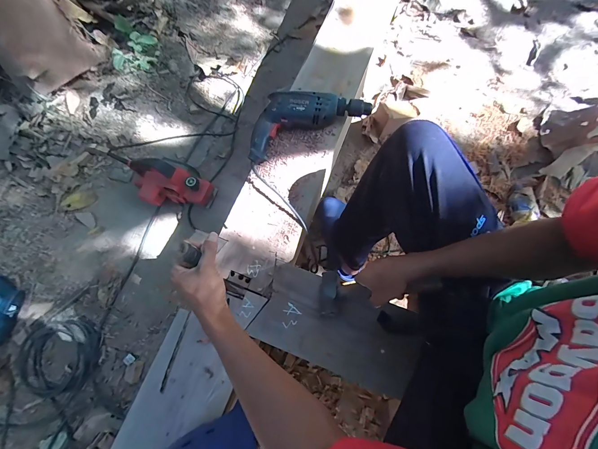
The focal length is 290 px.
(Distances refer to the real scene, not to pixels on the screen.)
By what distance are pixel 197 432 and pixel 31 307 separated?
735mm

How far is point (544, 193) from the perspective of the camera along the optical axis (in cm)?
96.0

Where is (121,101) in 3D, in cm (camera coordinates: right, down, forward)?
(-64.5, -44.8, 106.2)

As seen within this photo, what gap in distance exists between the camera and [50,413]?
79.2cm

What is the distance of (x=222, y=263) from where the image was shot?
25.70 inches

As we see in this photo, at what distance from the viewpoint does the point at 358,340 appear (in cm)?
59.4

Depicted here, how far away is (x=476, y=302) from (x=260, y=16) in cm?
131.6

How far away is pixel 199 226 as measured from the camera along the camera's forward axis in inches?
37.42

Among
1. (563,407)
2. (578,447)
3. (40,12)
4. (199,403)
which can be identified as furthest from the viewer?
(40,12)

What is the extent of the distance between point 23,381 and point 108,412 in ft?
0.89

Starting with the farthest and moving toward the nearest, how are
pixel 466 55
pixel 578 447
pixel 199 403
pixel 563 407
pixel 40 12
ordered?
1. pixel 466 55
2. pixel 40 12
3. pixel 199 403
4. pixel 563 407
5. pixel 578 447

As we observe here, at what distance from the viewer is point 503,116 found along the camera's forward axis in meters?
1.05

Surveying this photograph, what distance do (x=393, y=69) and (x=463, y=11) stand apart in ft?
1.32

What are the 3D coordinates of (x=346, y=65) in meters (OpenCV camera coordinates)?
(0.129, -0.428, 0.787)

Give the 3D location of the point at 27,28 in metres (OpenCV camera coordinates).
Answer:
(-0.877, -0.632, 0.945)

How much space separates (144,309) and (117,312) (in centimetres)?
7.7

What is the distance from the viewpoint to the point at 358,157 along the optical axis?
102.1 centimetres

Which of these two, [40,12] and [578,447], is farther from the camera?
[40,12]

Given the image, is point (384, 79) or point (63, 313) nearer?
point (63, 313)

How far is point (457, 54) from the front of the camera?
1127 millimetres

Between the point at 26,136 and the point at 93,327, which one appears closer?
the point at 93,327

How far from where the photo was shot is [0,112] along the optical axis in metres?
1.02

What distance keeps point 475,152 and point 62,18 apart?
148.7 cm
